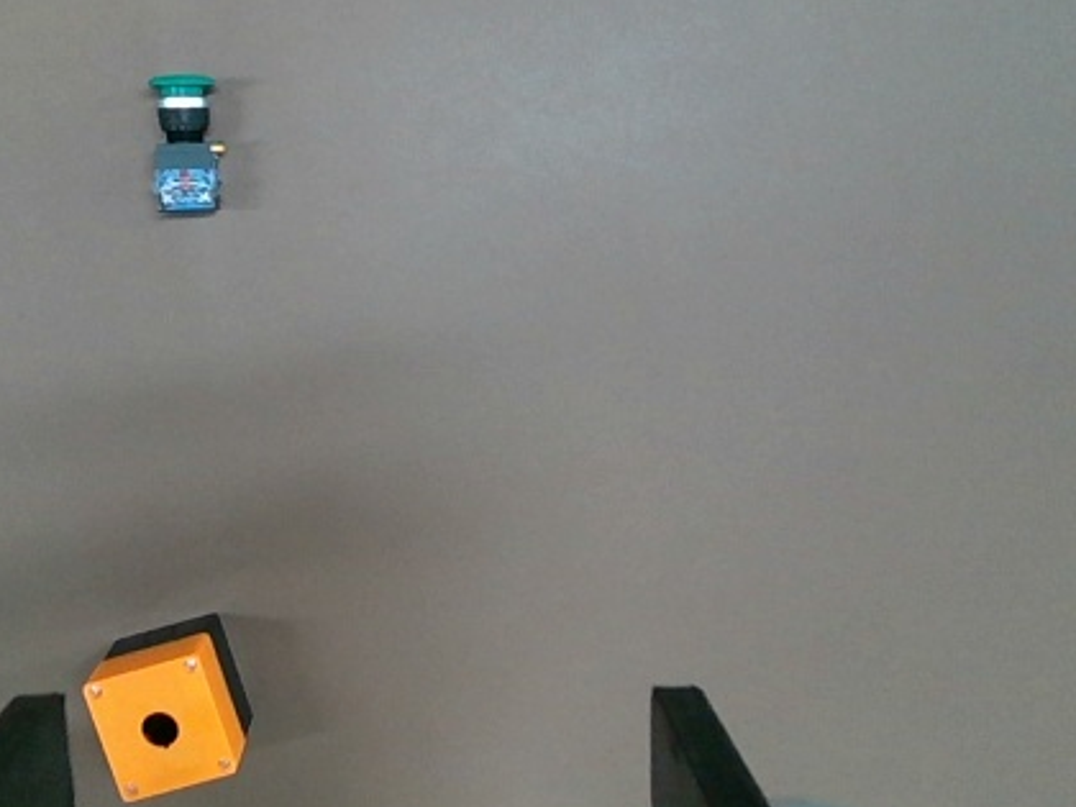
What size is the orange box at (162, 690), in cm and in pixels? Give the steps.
Physical size ≈ 9.6 cm
Opposite edges: (145, 634), (193, 786)
Apparent size = sqrt((193 - 145)^2 + (786 - 634)^2) = 159 px
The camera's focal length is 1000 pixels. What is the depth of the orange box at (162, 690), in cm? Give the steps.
Depth = focal length * physical size / apparent size = 1000 * 9.6 / 159 = 60.4 cm
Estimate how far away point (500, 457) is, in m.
0.627
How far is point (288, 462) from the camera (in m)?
0.625
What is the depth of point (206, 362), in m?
0.616
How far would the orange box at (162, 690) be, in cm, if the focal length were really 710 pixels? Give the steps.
Depth = focal length * physical size / apparent size = 710 * 9.6 / 159 = 42.9 cm
